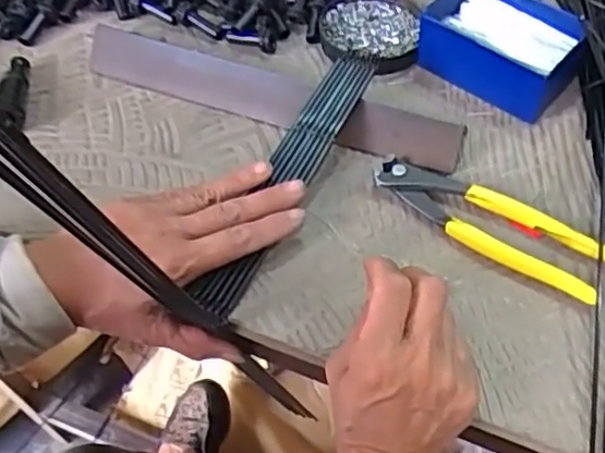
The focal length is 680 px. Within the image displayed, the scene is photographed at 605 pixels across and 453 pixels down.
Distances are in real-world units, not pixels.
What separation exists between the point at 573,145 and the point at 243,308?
26.9cm

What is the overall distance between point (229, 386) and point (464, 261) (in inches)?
28.80

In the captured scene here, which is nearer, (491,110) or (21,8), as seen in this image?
(491,110)

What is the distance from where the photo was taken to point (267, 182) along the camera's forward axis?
0.443 metres

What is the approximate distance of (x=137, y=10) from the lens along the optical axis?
59.4 centimetres

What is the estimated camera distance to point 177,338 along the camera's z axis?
41.9cm

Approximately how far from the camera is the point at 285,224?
1.384ft

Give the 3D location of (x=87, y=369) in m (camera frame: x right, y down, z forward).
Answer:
(-0.389, 0.264, 1.293)

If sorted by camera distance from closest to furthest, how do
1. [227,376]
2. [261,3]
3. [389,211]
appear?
[389,211], [261,3], [227,376]

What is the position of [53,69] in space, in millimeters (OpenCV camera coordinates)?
(-188, -120, 561)

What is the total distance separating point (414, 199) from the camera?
45.6cm

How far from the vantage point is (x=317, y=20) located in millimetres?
563

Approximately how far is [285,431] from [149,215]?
0.711 meters

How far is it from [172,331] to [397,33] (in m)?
0.301

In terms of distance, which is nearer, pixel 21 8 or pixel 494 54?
pixel 494 54

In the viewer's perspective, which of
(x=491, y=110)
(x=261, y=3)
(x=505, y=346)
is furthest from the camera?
(x=261, y=3)

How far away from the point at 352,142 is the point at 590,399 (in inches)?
9.25

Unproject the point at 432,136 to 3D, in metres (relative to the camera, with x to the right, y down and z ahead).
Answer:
(0.090, -0.062, 0.470)

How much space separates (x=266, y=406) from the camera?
106.9 centimetres

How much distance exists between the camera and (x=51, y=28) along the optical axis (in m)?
0.593

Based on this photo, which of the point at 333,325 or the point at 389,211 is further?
the point at 389,211

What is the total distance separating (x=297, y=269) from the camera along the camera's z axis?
426 millimetres

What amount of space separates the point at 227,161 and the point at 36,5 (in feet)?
0.733
